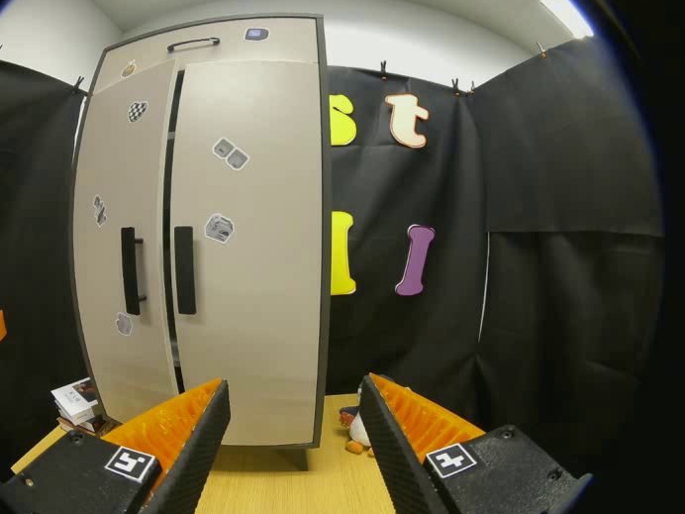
The point at (347, 359) sits 1049 mm from the camera.
The distance between the camera and the point at (267, 177) comes out to 423 mm.
From the point at (517, 284) to the point at (536, 293) it is 108 mm.
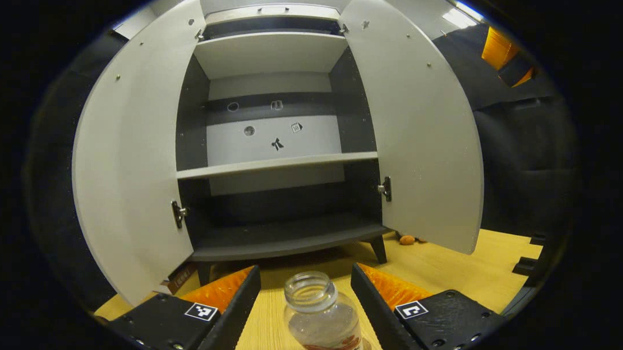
The point at (288, 230) sits 475 mm from the camera.
The distance between the camera and the point at (417, 223) comes out to 308 mm.
From the table at (455, 268) to the cabinet at (277, 167) it is 539 mm.
